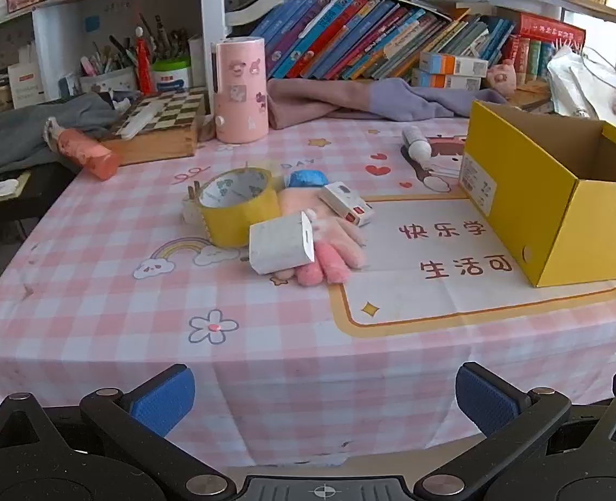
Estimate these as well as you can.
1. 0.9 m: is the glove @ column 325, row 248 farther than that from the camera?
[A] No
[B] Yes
[A] No
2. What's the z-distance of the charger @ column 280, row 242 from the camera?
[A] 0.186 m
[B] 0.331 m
[B] 0.331 m
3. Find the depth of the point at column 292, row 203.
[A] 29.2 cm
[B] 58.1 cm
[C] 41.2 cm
[C] 41.2 cm
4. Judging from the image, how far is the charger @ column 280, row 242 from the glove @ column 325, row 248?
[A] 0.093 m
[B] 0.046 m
[B] 0.046 m
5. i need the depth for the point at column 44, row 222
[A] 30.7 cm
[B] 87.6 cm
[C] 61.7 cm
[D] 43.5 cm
[D] 43.5 cm
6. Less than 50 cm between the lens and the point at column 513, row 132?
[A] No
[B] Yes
[B] Yes
